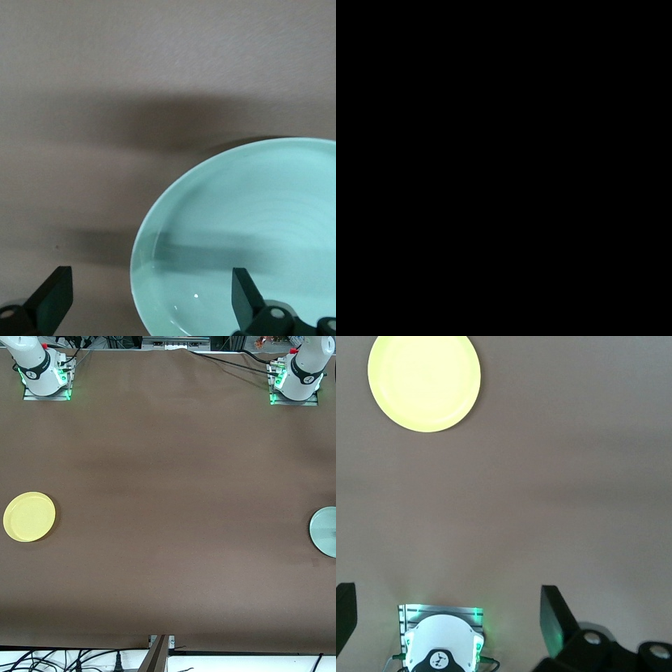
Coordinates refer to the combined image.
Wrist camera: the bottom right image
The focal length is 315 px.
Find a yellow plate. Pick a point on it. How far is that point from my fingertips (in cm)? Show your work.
Where the fingertips would meet: at (451, 593), depth ≈ 16.4 cm
Yellow plate: at (423, 373), depth ≈ 52.4 cm
Ahead = object depth - fingertip depth = 52.4 - 16.4 = 36.0 cm
Right of the fingertips ≈ -7.1 cm
Down from the fingertips ≈ -23.6 cm
Distance = √(ahead² + right² + down²) = √(36.0² + (-7.1)² + (-23.6)²) = 43.6 cm
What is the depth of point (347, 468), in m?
0.59
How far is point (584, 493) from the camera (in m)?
0.60
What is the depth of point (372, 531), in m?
0.65
